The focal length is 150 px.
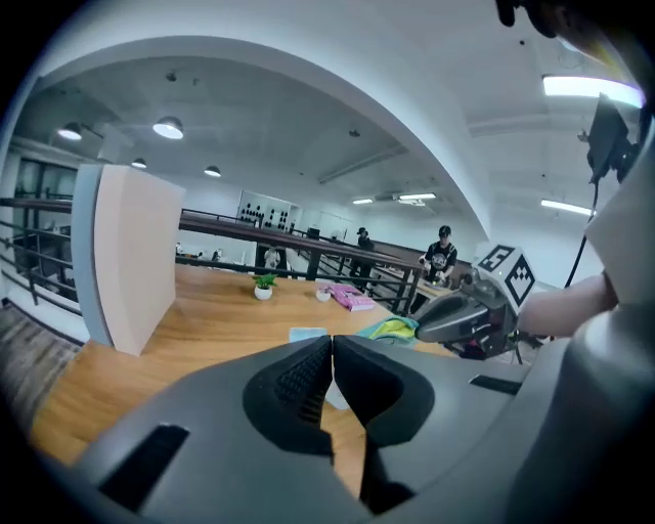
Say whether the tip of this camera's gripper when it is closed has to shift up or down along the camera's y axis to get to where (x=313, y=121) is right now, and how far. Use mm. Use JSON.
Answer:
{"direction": "up", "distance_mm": 2893}

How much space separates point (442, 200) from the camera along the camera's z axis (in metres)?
4.10

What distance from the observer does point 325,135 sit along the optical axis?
291.7 cm

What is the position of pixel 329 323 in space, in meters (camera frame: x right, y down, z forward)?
(-0.001, 0.209, 0.490)

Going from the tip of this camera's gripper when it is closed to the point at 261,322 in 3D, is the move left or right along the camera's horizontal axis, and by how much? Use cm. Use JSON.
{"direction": "left", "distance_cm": 19.9}

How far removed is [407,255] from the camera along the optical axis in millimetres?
4983

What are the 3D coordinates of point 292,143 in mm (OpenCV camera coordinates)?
(-965, -3052, 3406)

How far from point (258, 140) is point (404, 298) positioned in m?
4.89

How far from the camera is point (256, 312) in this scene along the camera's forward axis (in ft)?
1.44

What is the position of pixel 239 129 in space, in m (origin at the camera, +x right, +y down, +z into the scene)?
(-2.209, -3.259, 2.817)

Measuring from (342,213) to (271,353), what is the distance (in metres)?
5.94

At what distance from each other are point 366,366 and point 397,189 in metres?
5.58

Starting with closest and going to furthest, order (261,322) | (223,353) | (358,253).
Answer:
(223,353)
(261,322)
(358,253)

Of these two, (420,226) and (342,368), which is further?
(420,226)

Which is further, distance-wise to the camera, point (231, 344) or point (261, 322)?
point (261, 322)

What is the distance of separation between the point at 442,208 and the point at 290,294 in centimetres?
550.2

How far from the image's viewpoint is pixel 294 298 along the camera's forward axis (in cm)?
61.2

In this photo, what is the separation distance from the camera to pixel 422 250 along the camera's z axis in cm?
467.0

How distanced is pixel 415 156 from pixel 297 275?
1.68m

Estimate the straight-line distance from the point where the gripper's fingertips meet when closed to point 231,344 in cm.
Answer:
31.6

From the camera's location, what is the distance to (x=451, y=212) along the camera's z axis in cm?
396.6

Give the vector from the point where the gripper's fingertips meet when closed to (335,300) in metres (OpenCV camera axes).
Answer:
(0.019, 0.129, 0.587)

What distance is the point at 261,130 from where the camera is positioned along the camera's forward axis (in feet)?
9.48

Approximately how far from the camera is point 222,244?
4.60m

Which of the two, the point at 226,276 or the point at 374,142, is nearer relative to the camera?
the point at 226,276

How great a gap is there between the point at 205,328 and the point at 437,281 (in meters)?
2.45

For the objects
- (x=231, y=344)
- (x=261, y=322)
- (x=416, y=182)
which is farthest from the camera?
(x=416, y=182)
